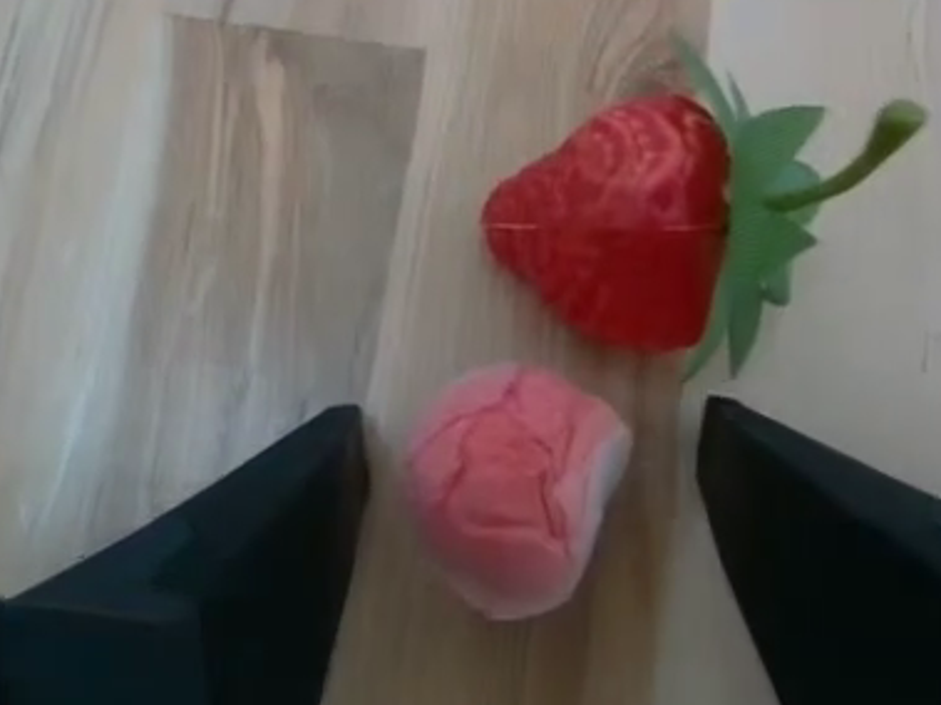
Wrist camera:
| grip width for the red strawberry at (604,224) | 2.7 centimeters |
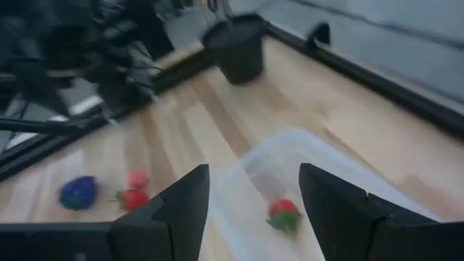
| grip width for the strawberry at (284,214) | 3.4 centimeters |
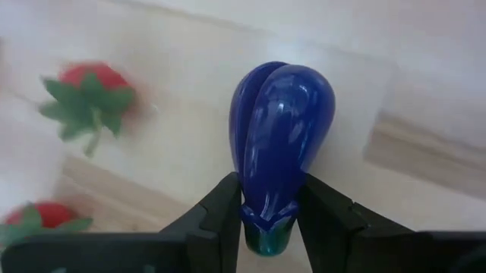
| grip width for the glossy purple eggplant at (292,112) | 2.3 centimeters |
